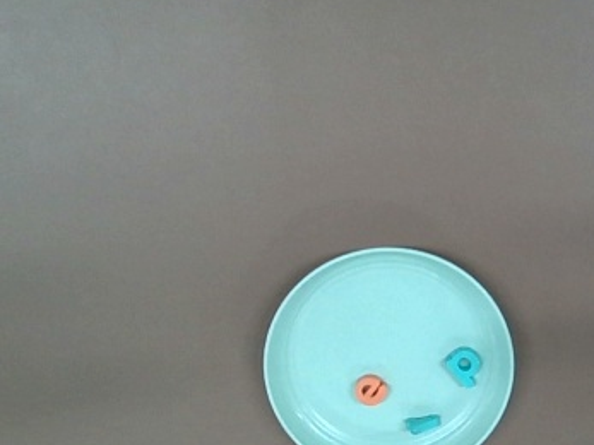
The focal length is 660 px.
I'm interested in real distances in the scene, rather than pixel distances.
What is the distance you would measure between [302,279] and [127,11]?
0.234m

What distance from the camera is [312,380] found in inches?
21.40

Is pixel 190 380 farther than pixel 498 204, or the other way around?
pixel 190 380

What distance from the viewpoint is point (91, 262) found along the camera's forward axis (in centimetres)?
56.0

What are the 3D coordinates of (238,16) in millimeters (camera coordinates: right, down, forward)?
(-40, -150, 512)

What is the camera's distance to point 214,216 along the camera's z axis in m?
0.539

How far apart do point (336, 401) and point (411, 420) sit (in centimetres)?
6.5

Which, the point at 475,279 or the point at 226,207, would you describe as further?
the point at 226,207

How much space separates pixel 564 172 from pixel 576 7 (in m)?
0.120

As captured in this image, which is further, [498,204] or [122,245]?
[122,245]

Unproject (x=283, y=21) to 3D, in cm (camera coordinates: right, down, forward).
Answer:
(-0.8, -14.6, 50.8)

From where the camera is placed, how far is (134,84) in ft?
1.744

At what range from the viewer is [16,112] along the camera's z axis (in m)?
0.549

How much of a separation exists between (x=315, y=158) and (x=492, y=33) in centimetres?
16.1

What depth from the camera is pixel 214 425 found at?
1.866 feet

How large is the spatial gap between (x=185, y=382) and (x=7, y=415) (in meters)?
0.158

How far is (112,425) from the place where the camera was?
58.2 cm

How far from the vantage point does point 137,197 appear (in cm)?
54.5

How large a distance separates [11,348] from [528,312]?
0.428 m

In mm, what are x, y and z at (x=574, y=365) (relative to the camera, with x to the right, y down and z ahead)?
(229, 118, 515)

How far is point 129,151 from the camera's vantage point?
541 mm
